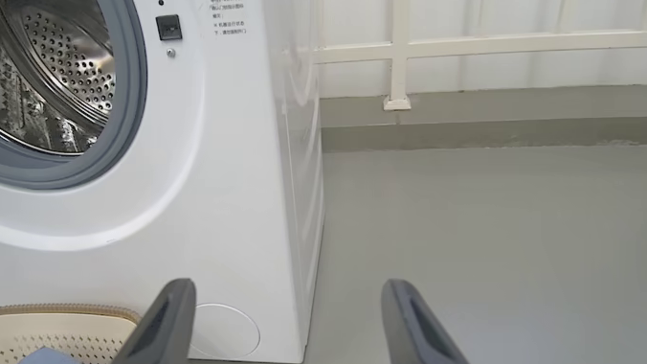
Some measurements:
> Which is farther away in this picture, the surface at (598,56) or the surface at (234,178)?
the surface at (598,56)
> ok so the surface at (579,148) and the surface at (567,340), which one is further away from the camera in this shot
the surface at (579,148)
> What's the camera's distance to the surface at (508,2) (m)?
1.22 m
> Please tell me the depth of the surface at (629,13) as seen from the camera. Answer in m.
1.21 m
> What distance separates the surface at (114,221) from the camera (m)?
0.55 m
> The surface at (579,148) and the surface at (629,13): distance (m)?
0.33 m
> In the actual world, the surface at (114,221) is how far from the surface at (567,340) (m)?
0.63 m
